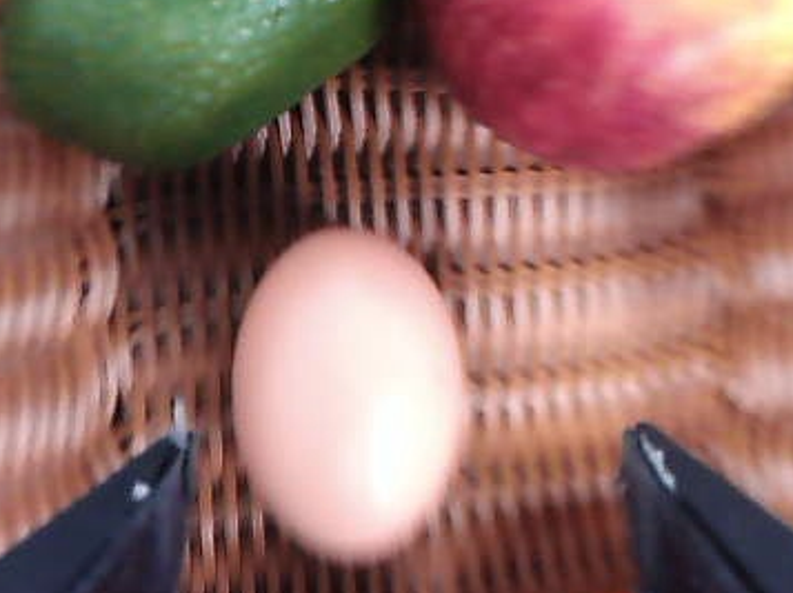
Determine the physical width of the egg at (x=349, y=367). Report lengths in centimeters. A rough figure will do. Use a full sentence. The real width of the egg at (x=349, y=367) is roughly 4cm.
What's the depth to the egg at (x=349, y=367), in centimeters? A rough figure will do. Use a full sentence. The distance between the lens and the egg at (x=349, y=367) is 18cm.
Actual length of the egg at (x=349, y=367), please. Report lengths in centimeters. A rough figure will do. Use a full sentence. Judging from the image, the egg at (x=349, y=367) is about 6cm long.
